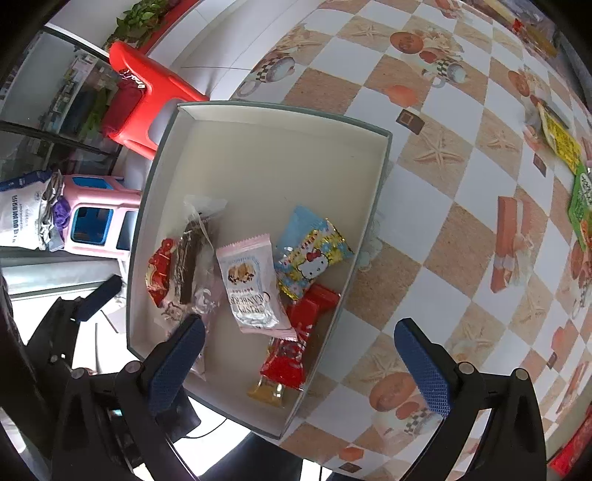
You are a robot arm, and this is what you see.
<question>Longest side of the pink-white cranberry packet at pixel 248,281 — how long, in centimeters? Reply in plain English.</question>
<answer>The physical length of the pink-white cranberry packet at pixel 248,281 comes to roughly 7.5 centimeters.</answer>
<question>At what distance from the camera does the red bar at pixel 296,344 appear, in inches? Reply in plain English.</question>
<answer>Relative to the camera, the red bar at pixel 296,344 sits at a depth of 6.4 inches.</answer>
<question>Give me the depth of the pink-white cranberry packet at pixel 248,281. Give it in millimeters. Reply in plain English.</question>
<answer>The pink-white cranberry packet at pixel 248,281 lies at roughly 159 millimeters from the camera.</answer>
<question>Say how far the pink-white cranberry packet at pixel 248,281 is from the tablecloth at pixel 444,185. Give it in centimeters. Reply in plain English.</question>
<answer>From the pink-white cranberry packet at pixel 248,281 to the tablecloth at pixel 444,185 it is 18.0 centimeters.</answer>
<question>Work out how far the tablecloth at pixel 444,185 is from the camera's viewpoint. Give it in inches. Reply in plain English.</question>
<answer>The estimated depth of the tablecloth at pixel 444,185 from the camera is 6.4 inches.</answer>
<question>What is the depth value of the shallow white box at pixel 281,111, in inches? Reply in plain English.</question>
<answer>The camera sees the shallow white box at pixel 281,111 at a depth of 6.2 inches.</answer>
